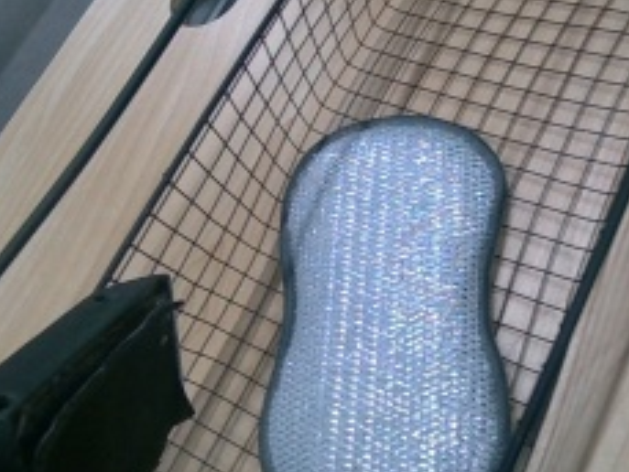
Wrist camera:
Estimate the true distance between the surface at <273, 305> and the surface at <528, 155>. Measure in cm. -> approx 13.1 cm
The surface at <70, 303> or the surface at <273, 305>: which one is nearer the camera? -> I'd say the surface at <273, 305>.
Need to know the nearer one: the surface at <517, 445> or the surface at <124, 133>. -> The surface at <517, 445> is nearer the lens.
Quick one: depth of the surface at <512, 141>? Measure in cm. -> 25.8 cm, roughly.
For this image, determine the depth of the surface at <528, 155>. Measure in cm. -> It's roughly 25.3 cm from the lens.
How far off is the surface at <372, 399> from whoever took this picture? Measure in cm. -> I'd estimate 21.7 cm.
